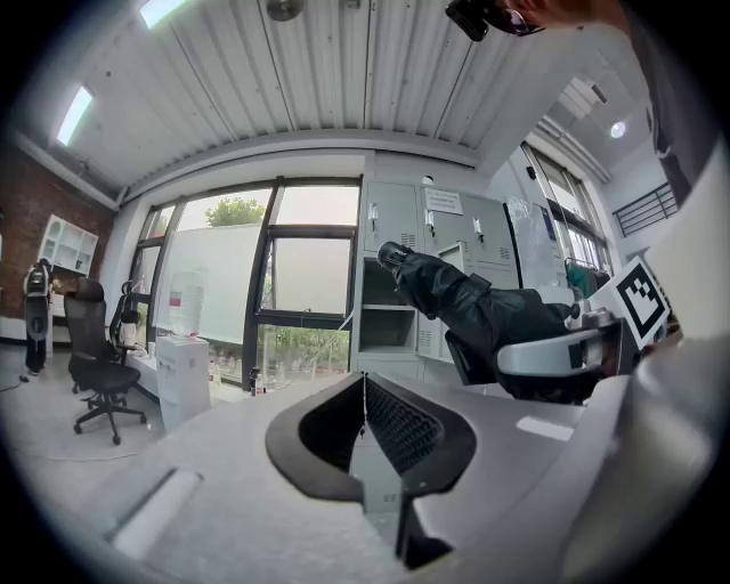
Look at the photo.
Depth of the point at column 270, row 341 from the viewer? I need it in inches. Roughly 60.4 in.
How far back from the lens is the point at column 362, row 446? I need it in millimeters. Roughly 616 mm.
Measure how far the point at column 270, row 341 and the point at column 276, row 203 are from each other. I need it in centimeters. Roughly 144.2 cm.
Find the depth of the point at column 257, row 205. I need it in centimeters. Roughly 165.9 cm.
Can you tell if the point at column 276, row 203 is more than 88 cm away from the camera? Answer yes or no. Yes.
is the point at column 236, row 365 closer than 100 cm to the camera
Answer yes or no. No.
